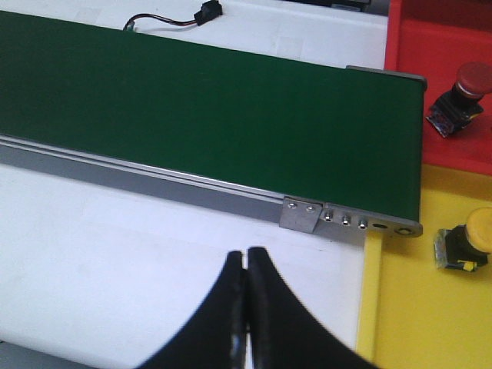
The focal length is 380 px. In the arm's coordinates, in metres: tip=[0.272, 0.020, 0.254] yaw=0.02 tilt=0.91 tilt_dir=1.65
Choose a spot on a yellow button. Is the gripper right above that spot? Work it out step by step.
Yellow button: pixel (479, 223)
Spot straight below the gripper: (271, 359)
Offset right in the picture ≈ 0.169 m
Offset up in the picture ≈ 0.085 m
Picture right, in the arm's axes = (cos(yaw), sin(yaw)) = (cos(0.02), sin(0.02)) = (1.000, 0.020)
Picture up, in the arm's axes = (-sin(yaw), cos(yaw)) = (-0.020, 1.000)
Move = offset right × picture right + offset up × picture up = 0.169 × (1.000, 0.020) + 0.085 × (-0.020, 1.000) = (0.167, 0.088) m
Goal = tip + move = (0.272, 0.020) + (0.167, 0.088) = (0.439, 0.108) m
Distance to move = √(0.167² + 0.088²) = 0.189 m
Lined up (within 0.02 m)? 0.189 ≥ 0.02, so no
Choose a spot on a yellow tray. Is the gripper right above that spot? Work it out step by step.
Yellow tray: pixel (426, 318)
Spot straight below the gripper: (271, 359)
Offset right in the picture ≈ 0.136 m
Offset up in the picture ≈ 0.028 m
Picture right, in the arm's axes = (cos(yaw), sin(yaw)) = (cos(0.02), sin(0.02)) = (1.000, 0.020)
Picture up, in the arm's axes = (-sin(yaw), cos(yaw)) = (-0.020, 1.000)
Move = offset right × picture right + offset up × picture up = 0.136 × (1.000, 0.020) + 0.028 × (-0.020, 1.000) = (0.135, 0.031) m
Goal = tip + move = (0.272, 0.020) + (0.135, 0.031) = (0.407, 0.051) m
Distance to move = √(0.135² + 0.031²) = 0.139 m
Lined up (within 0.02 m)? 0.139 ≥ 0.02, so no
